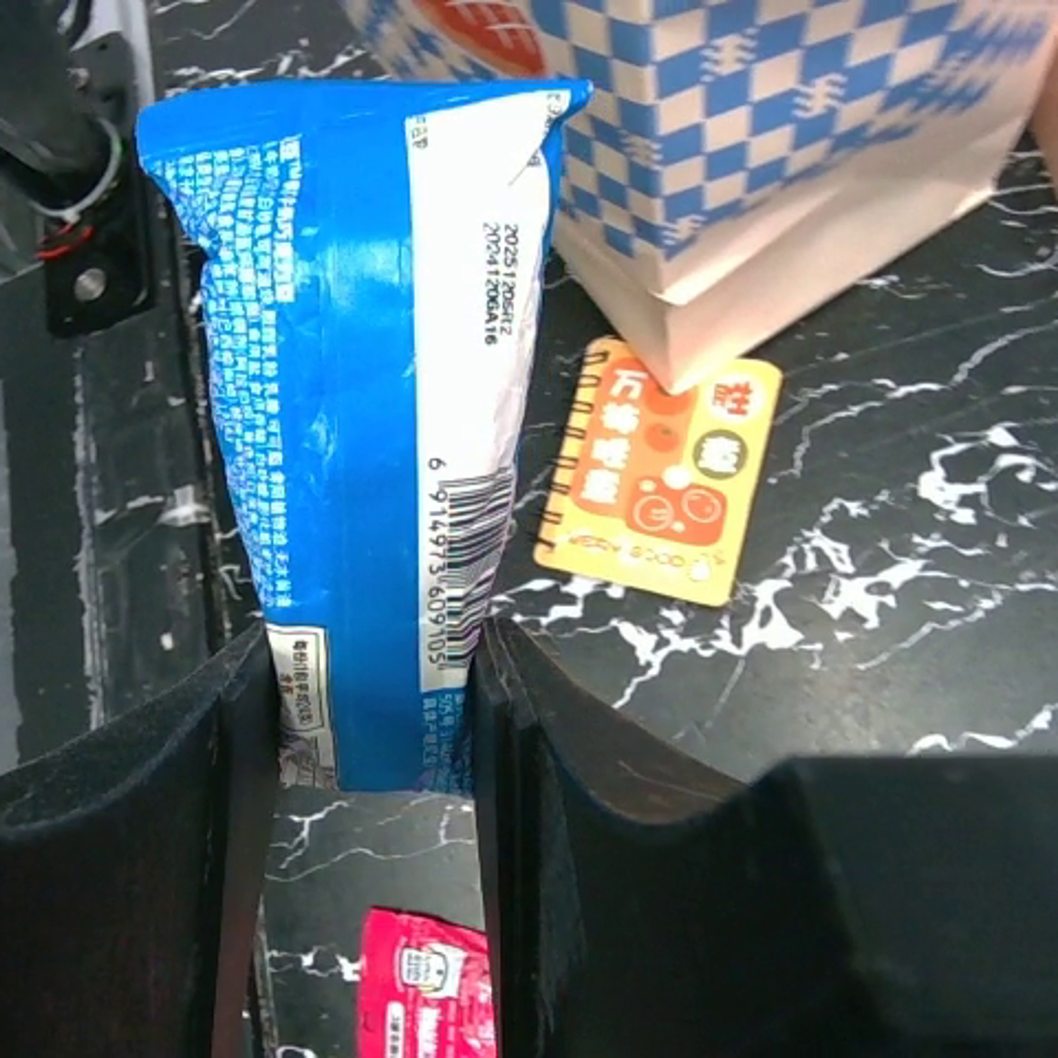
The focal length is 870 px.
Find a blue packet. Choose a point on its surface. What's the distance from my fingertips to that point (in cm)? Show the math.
Where the fingertips would meet: at (382, 635), depth ≈ 14.9 cm
Blue packet: at (366, 214), depth ≈ 11.0 cm
Ahead = object depth − fingertip depth = 11.0 − 14.9 = -3.9 cm
Right of the fingertips ≈ 0.0 cm
Down from the fingertips ≈ -5.8 cm
Distance = √(ahead² + right² + down²) = √((-3.9)² + 0.0² + (-5.8)²) = 7.0 cm
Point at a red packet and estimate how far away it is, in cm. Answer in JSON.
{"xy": [424, 979], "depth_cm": 35.0}
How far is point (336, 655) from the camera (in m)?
0.124
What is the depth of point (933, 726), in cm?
31.5
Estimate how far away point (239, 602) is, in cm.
42.2
